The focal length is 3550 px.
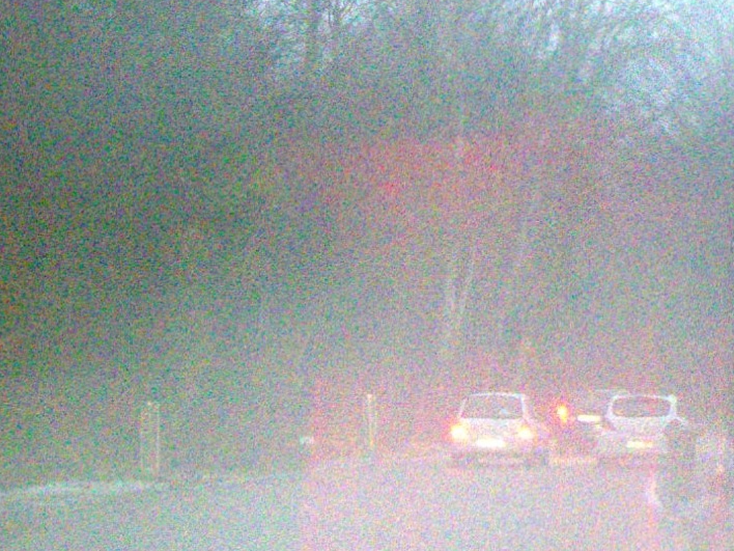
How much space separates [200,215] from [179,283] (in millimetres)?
1166

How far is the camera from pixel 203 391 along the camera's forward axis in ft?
195

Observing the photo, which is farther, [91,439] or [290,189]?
[290,189]

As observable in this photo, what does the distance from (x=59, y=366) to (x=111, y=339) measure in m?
4.52

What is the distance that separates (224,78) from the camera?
51933 millimetres

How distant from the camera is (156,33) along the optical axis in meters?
52.6

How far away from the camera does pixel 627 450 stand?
68872 millimetres

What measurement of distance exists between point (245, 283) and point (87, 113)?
30.1 feet

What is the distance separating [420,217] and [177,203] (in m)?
19.7

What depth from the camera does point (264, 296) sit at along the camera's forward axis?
6554 cm

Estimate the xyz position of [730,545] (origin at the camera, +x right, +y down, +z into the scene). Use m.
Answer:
(2.02, 1.49, 19.82)

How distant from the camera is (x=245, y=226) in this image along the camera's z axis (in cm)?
5893

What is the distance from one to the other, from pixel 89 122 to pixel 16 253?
7.02ft

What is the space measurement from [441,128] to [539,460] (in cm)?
1386

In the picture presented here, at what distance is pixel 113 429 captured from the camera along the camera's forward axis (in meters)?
52.8

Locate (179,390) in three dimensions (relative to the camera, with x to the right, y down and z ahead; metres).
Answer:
(-3.03, 1.86, 57.42)

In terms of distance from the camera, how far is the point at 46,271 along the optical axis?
5011 cm

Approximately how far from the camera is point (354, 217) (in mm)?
72115

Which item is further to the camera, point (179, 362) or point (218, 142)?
point (179, 362)

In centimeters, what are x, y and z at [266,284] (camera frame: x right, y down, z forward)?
(-193, 18, 6819)
